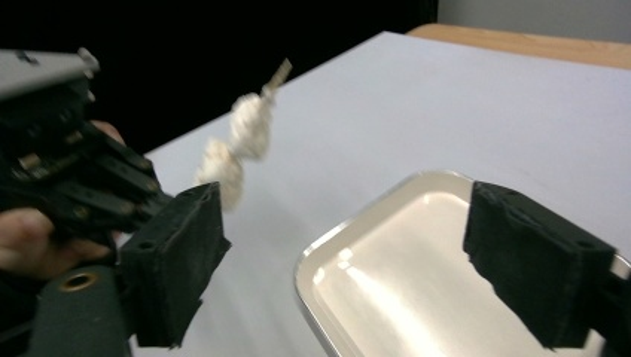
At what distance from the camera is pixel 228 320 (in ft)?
0.754

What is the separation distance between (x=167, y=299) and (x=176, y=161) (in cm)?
40.5

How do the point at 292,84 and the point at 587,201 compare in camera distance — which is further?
the point at 292,84

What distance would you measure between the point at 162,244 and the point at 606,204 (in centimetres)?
26.8

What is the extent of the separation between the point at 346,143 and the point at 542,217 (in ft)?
0.938

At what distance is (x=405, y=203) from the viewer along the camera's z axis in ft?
0.851

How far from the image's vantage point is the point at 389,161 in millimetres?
311

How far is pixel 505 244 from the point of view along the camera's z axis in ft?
0.262

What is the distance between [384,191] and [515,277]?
20.6 centimetres

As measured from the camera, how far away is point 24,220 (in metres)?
0.185

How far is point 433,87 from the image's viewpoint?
39.2cm

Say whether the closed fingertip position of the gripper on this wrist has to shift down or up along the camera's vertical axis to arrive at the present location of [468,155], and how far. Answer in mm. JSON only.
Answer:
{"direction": "up", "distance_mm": 27}

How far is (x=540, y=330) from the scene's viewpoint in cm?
7.1

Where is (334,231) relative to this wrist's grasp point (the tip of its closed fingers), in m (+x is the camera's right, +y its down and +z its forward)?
(0.006, 0.033, 0.129)

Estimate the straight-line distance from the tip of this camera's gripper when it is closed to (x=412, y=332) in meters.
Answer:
0.121

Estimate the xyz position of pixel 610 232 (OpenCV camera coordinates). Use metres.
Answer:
(0.183, 0.034, 0.198)

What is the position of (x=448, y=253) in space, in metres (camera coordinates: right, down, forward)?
(0.090, 0.051, 0.218)

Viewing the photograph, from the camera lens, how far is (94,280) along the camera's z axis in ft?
0.204

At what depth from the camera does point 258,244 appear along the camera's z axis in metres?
0.278

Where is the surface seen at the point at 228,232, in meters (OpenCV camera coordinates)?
(-0.080, 0.051, 0.300)

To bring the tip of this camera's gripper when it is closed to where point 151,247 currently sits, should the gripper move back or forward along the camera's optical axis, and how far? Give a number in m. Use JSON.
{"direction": "back", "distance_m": 0.046}

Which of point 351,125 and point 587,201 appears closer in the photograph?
point 587,201

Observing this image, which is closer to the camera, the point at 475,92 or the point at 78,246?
the point at 78,246

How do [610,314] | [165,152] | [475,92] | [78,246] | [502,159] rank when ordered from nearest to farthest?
[610,314] → [78,246] → [502,159] → [475,92] → [165,152]

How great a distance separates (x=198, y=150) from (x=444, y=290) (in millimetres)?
358

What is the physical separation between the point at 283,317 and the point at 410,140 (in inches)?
8.15

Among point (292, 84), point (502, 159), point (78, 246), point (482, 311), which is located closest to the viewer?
point (482, 311)
